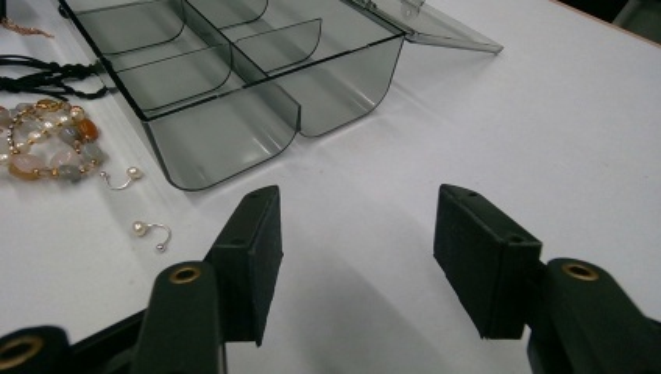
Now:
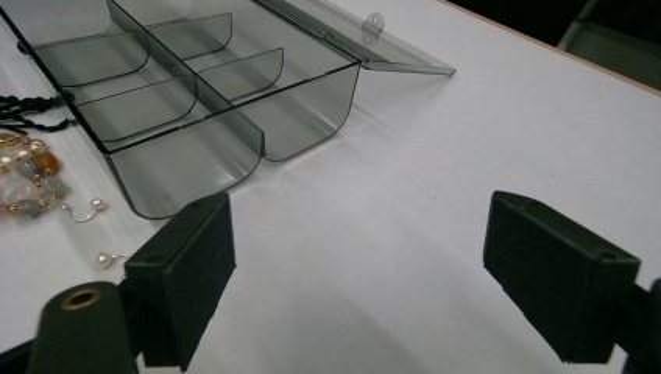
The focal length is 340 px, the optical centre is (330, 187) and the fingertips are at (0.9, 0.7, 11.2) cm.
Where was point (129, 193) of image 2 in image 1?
[165, 163]
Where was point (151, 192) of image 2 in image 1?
[186, 163]
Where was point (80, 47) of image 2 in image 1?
[117, 14]
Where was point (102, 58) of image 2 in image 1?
[138, 26]
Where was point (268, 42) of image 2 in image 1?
[305, 13]
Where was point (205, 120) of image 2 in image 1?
[240, 91]
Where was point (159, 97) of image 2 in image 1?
[194, 66]
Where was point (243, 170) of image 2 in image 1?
[278, 145]
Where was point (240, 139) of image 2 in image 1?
[275, 112]
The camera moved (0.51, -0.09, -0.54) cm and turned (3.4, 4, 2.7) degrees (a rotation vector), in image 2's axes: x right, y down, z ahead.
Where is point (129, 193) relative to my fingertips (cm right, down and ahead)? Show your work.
Same point in image 1: (165, 163)
Lens distortion: small
With the camera's turn undone = (165, 163) rotated by (-3.4, -4, -2.7) degrees = (134, 191)
Shift in x = 134 - 129 = 5 px, too small to triangulate
Depth ≈ 12.2 cm
Right of the camera = (x - centre x) · depth / focal length = (129 - 330) · 12.2 / 340 = -7.2 cm
Down from the camera = (y - centre y) · depth / focal length = (193 - 187) · 12.2 / 340 = 0.2 cm
Offset = (right, down, depth) - fingertips = (-7.2, 0.2, 12.2) - (0.9, 0.7, 11.2) = (-8.1, -0.5, 1.0) cm
Between the fingers? no
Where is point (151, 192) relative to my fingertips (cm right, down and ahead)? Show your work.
Same point in image 1: (186, 163)
Lens distortion: small
With the camera's turn undone = (186, 163) rotated by (-3.4, -4, -2.7) degrees = (157, 190)
Shift in x = 157 - 151 = 6 px, too small to triangulate
Depth ≈ 12.9 cm
Right of the camera = (x - centre x) · depth / focal length = (151 - 330) · 12.9 / 340 = -6.8 cm
Down from the camera = (y - centre y) · depth / focal length = (192 - 187) · 12.9 / 340 = 0.2 cm
Offset = (right, down, depth) - fingertips = (-6.8, 0.2, 12.9) - (0.9, 0.7, 11.2) = (-7.7, -0.5, 1.7) cm
Between the fingers? no
